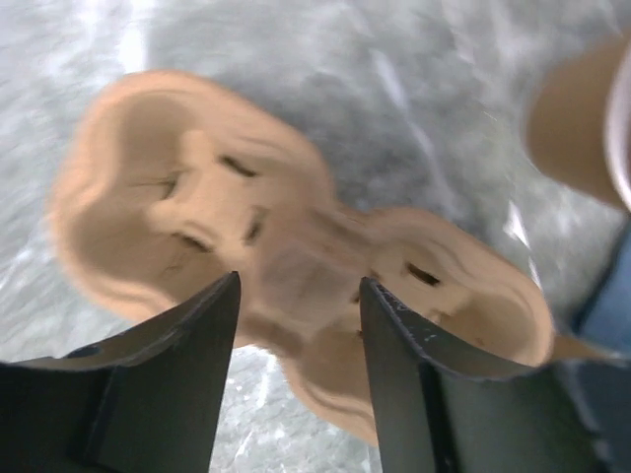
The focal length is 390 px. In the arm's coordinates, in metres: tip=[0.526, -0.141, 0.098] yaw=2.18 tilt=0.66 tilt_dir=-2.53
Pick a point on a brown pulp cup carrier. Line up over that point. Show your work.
Brown pulp cup carrier: pixel (184, 186)
Where the gripper would land: (300, 274)
Gap right in the picture ≈ -0.058 m
Gap up in the picture ≈ 0.033 m
Picture right, in the arm's axes = (cos(yaw), sin(yaw)) = (cos(2.18), sin(2.18)) = (-0.572, 0.820)
Picture up, in the arm's axes = (-sin(yaw), cos(yaw)) = (-0.820, -0.572)
Move = gap right · picture right + gap up · picture up = -0.058 · (-0.572, 0.820) + 0.033 · (-0.820, -0.572) = (0.006, -0.066) m
Target = tip + move = (0.526, -0.141) + (0.006, -0.066) = (0.532, -0.207) m
Length of the move = √(0.006² + (-0.066)²) = 0.066 m
Already lined up (within 0.02 m)? 0.066 ≥ 0.02, so no
